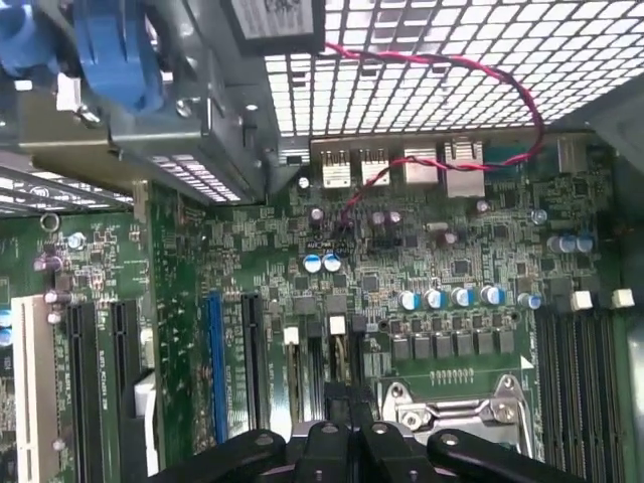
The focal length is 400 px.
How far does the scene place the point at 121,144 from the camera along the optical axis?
89 mm

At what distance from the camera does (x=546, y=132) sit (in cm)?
17.0

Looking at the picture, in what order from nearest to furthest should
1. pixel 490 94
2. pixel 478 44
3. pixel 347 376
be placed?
pixel 478 44 → pixel 490 94 → pixel 347 376

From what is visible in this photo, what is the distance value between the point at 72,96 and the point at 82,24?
19 mm

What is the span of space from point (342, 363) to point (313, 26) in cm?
15.8

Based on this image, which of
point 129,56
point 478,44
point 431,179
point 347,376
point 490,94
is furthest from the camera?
point 347,376

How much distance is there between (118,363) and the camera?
0.19m

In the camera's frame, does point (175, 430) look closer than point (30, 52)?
No

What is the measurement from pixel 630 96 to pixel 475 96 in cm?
5.3

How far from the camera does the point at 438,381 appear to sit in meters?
0.20

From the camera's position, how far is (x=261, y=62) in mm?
96

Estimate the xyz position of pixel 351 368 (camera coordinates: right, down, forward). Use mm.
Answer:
(15, 59, 192)

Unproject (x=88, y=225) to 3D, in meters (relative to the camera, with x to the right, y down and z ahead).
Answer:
(-0.113, -0.011, 0.193)

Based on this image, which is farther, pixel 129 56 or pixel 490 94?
pixel 490 94

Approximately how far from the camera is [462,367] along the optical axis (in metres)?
0.20

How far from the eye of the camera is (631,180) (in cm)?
18.9

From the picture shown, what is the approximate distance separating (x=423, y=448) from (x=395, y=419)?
3.52 inches

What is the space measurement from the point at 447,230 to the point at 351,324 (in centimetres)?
6.7

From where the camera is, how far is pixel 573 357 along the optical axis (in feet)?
0.64

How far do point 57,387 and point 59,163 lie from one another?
5.50 inches

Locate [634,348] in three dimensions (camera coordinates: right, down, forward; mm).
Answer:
(158, 51, 198)

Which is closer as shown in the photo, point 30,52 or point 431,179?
point 30,52

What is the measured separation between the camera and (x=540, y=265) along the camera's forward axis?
0.20 m
